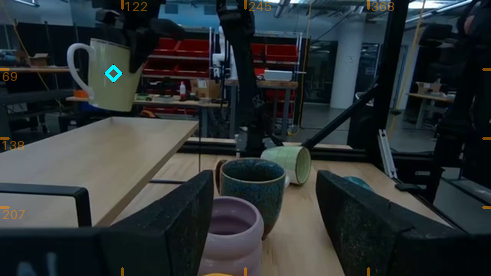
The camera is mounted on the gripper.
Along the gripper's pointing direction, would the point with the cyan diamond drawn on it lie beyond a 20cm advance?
yes

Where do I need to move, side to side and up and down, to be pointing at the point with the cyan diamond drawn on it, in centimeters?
left 25.4cm, up 1.8cm

